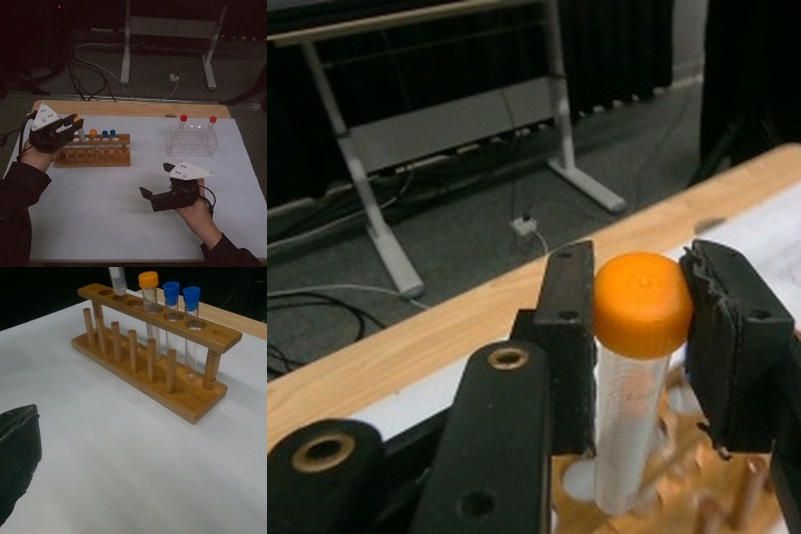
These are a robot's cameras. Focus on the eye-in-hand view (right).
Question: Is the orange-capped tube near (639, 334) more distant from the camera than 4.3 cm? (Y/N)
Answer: Y.

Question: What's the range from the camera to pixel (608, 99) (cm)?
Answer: 244.6 cm.

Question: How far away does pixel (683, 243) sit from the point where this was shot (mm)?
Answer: 494 mm.

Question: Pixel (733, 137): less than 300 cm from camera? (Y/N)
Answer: Y.

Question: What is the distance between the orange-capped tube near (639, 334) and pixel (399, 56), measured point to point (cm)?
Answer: 179.2 cm.

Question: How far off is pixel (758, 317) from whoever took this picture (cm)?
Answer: 6.8 cm.

